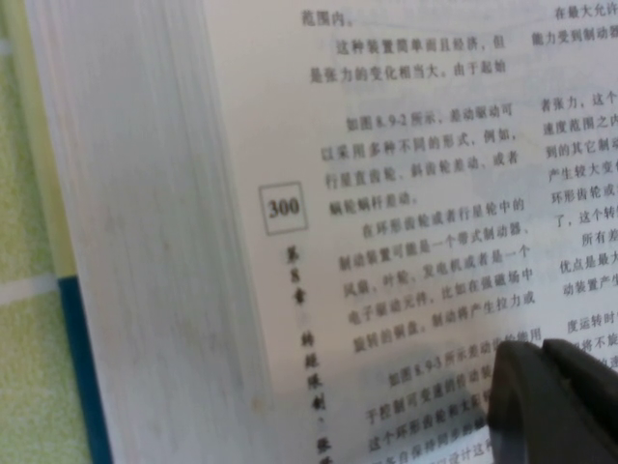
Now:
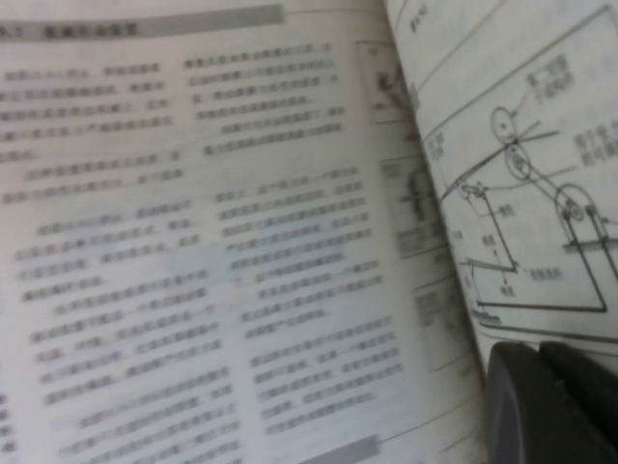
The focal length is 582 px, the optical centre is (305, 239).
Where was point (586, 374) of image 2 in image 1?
on the gripper
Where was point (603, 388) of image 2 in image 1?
on the gripper
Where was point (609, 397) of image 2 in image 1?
on the gripper
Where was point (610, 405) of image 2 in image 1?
on the gripper
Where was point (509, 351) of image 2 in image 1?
on the gripper
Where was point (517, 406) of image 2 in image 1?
on the gripper
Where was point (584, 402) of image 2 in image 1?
on the gripper
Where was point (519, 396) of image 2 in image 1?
on the gripper
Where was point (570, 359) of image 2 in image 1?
on the gripper
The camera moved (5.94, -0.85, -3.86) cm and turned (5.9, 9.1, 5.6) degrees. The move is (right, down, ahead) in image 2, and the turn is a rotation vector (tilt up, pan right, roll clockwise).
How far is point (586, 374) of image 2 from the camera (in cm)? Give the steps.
Same point in image 1: it moves with the camera, so can't triangulate
Depth ≈ 9.5 cm
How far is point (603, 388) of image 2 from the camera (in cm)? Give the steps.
Same point in image 1: it moves with the camera, so can't triangulate
Depth ≈ 9.1 cm
